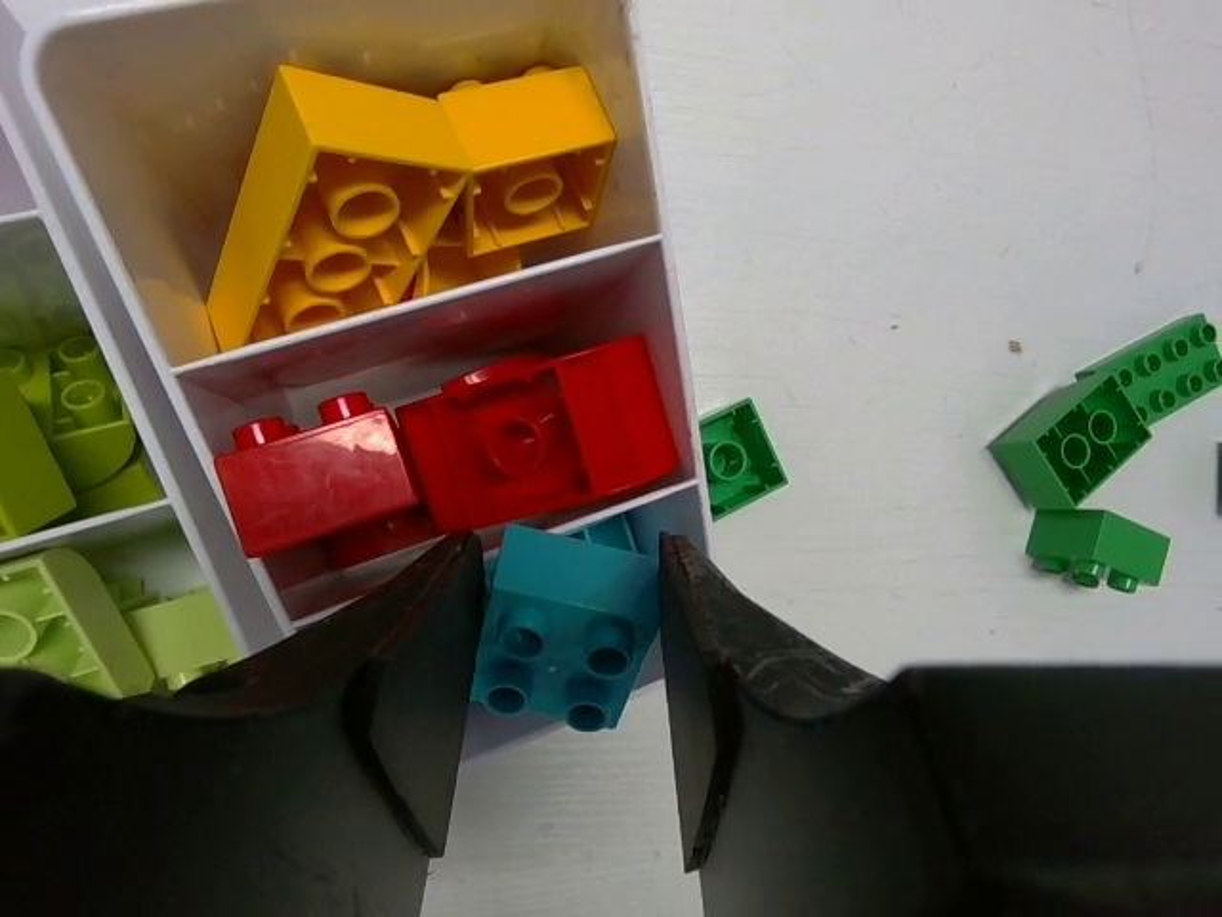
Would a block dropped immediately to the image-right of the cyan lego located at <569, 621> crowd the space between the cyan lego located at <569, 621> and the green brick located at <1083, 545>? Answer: yes
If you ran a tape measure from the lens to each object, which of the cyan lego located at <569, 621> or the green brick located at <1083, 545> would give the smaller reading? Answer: the cyan lego
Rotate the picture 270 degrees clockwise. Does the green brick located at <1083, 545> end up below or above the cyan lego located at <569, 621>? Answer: above
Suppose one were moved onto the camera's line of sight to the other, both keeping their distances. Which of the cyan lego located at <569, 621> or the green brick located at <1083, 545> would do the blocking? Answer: the cyan lego
